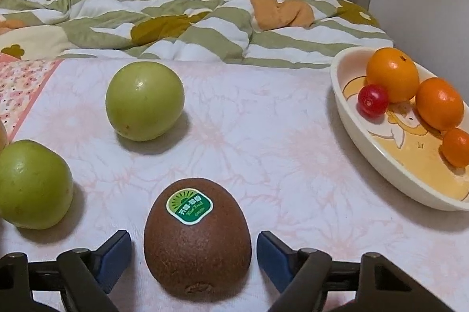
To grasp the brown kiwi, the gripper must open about five centimetres.
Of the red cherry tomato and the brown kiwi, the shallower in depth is the brown kiwi.
